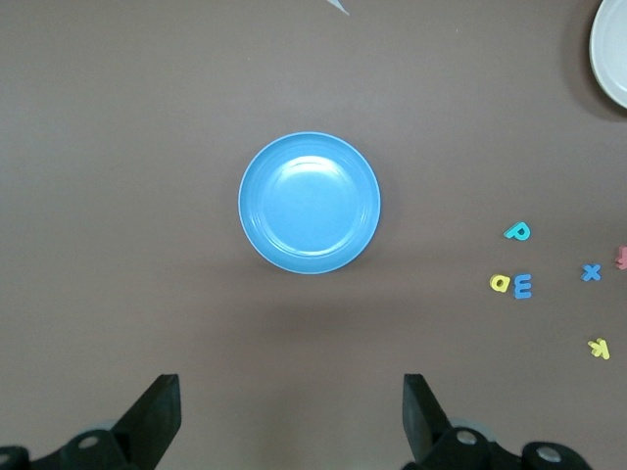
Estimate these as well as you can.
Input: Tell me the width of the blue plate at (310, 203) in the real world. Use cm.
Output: 19.8 centimeters
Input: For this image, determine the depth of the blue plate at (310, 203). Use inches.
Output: 21.4 inches
